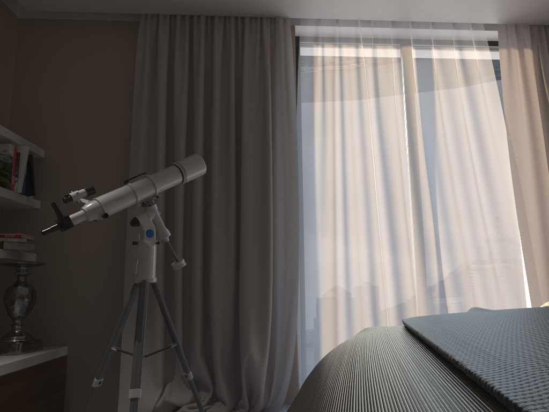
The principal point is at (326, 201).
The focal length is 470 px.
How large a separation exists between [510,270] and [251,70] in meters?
2.15

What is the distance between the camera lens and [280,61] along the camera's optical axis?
312 cm

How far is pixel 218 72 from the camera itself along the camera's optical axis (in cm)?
305

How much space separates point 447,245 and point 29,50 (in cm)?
303

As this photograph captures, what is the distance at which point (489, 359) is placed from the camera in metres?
0.49

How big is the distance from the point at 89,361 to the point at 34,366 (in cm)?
40

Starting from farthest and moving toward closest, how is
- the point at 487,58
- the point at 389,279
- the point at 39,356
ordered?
1. the point at 487,58
2. the point at 389,279
3. the point at 39,356

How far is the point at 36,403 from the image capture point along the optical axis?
243 centimetres

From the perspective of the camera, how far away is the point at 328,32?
323cm

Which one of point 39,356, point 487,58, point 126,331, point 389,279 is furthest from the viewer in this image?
point 487,58

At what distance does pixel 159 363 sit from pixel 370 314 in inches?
49.8

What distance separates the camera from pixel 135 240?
2.84 m

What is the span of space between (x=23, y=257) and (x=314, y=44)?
2.23 metres

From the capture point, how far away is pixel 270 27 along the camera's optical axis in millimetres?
3219

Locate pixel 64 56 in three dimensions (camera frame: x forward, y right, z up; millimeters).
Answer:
(3115, -1728, 959)

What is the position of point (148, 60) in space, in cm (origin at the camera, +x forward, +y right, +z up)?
(306, -115, 91)

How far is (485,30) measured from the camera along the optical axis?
3449 mm

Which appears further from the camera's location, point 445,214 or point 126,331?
point 445,214

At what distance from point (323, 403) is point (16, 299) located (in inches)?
101

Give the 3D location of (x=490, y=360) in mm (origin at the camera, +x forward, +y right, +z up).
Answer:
(477, 166, -161)

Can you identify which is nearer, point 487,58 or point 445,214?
point 445,214

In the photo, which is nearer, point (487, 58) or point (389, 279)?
point (389, 279)

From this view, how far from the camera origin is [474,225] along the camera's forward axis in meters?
3.11
